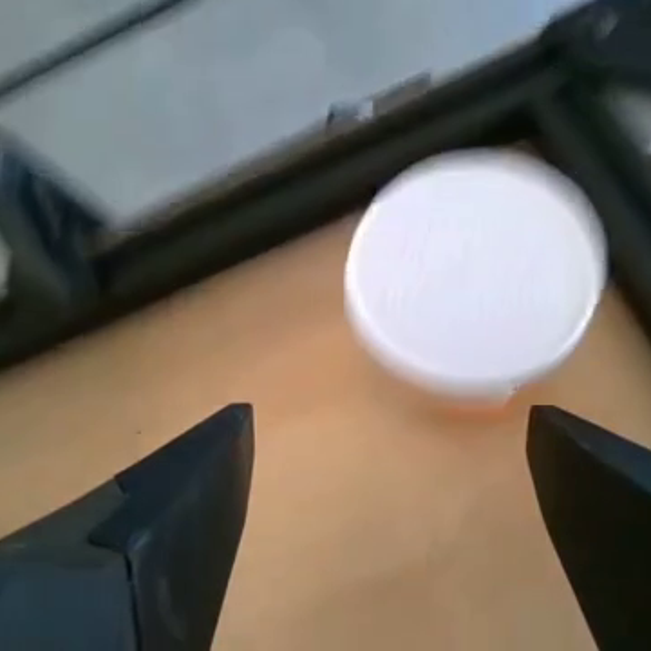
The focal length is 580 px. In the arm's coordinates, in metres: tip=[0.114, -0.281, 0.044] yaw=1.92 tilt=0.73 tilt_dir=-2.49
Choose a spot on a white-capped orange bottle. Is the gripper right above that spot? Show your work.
White-capped orange bottle: pixel (474, 272)
Spot straight below the gripper: (430, 454)
Gap right in the image ≈ 0.016 m
Gap up in the image ≈ 0.025 m
Image right, in the arm's axes = (cos(yaw), sin(yaw)) = (cos(1.92), sin(1.92)) = (-0.342, 0.940)
Image up, in the arm's axes = (-sin(yaw), cos(yaw)) = (-0.940, -0.342)
Move = gap right · image right + gap up · image up = 0.016 · (-0.342, 0.940) + 0.025 · (-0.940, -0.342) = (-0.029, 0.006) m
Target = tip + move = (0.114, -0.281) + (-0.029, 0.006) = (0.085, -0.275) m
Distance to move = √((-0.029)² + 0.006²) = 0.030 m
Lined up (within 0.02 m)? 0.030 ≥ 0.02, so no
